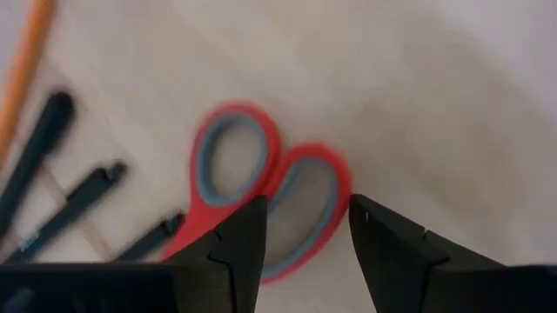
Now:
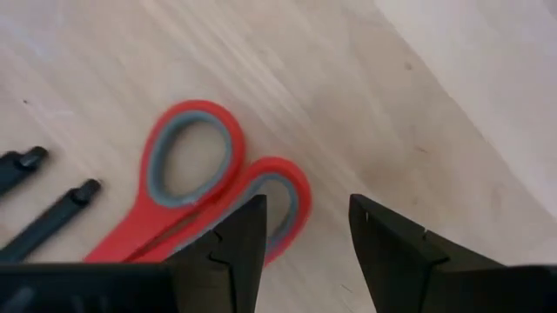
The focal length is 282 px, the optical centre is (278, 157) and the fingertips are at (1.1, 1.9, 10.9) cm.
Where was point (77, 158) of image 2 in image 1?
[152, 173]
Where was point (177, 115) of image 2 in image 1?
[221, 119]
